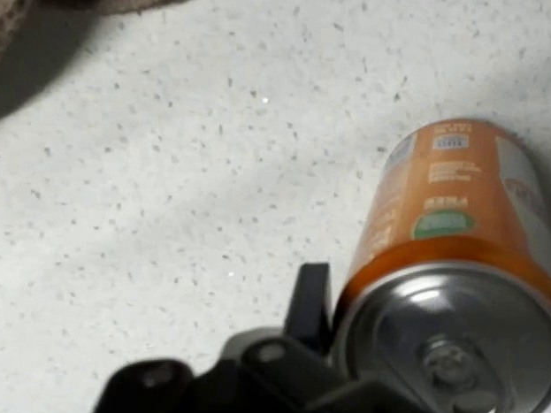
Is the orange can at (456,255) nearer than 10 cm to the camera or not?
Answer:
no
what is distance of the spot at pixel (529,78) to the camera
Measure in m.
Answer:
0.205
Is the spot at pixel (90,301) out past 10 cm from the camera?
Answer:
yes
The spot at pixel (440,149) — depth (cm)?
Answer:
18.9
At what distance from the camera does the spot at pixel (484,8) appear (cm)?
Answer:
20.1
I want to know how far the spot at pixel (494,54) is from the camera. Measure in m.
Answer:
0.206
